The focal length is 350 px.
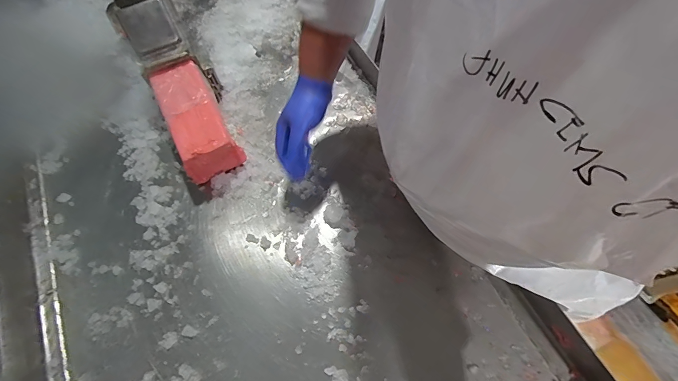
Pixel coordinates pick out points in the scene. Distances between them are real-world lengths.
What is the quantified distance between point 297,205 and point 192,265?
0.21 m

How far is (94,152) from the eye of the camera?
701mm

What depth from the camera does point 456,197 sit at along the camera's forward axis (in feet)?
1.05

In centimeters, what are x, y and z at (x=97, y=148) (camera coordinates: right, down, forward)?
(-49.1, -8.6, 70.1)

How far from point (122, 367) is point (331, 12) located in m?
0.60

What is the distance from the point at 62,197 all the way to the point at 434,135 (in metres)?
0.71

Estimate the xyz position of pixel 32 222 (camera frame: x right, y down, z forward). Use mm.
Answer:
(-570, 60, 642)

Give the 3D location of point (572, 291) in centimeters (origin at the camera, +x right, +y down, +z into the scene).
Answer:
(30.6, 13.2, 45.2)

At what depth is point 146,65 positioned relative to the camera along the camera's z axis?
2.038ft

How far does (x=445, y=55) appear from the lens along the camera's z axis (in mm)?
224

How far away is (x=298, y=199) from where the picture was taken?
0.64m

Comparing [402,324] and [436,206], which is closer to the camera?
[436,206]

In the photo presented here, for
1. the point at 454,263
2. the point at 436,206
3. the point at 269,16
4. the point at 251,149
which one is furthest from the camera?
the point at 269,16

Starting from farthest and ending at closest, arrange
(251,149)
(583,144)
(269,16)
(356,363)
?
1. (269,16)
2. (251,149)
3. (356,363)
4. (583,144)

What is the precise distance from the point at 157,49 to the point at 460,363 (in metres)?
0.72

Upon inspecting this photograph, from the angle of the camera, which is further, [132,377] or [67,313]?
[67,313]

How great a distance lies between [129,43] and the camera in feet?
1.99

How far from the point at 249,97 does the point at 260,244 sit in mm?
326

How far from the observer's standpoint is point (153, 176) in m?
0.67

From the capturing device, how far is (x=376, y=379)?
0.51 m

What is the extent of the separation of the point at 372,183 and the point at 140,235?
428 mm

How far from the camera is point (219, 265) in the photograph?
59.2 centimetres

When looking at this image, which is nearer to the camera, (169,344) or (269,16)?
(169,344)
